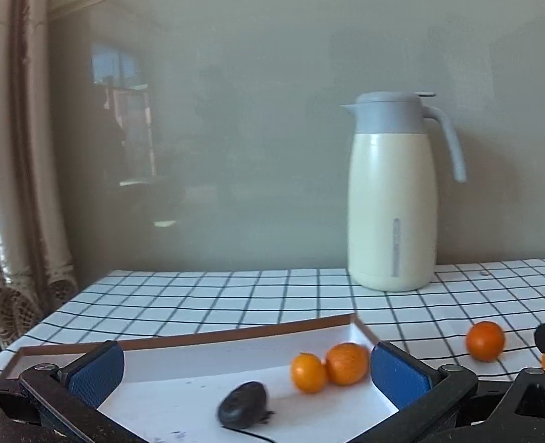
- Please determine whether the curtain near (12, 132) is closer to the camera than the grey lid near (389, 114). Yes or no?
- No
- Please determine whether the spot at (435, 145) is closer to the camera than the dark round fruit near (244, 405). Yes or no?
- No
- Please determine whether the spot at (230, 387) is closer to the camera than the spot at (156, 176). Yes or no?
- Yes
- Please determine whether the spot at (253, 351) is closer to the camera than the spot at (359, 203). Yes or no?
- Yes
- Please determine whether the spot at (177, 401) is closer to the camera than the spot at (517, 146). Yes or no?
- Yes
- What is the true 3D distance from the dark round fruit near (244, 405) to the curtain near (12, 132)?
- 62.8 cm
